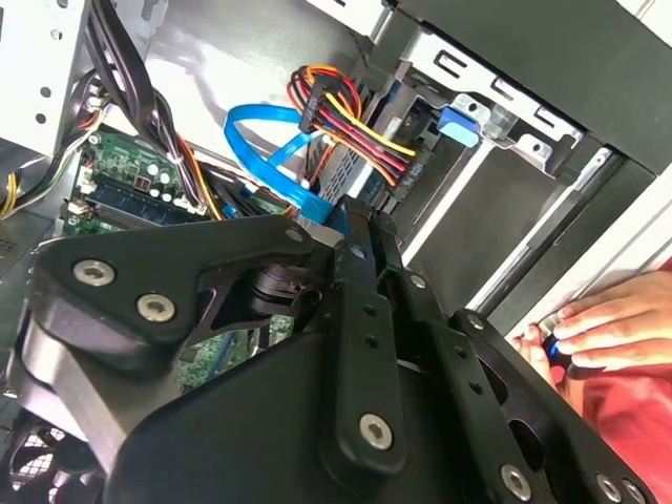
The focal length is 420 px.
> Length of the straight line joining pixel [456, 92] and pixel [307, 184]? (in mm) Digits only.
121
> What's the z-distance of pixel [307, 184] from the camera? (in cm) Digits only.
26.3
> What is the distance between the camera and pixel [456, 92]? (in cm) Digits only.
16.2
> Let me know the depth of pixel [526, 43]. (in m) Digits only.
0.140
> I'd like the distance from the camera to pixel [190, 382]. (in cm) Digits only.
43.2
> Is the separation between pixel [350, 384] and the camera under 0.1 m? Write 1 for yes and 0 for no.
1
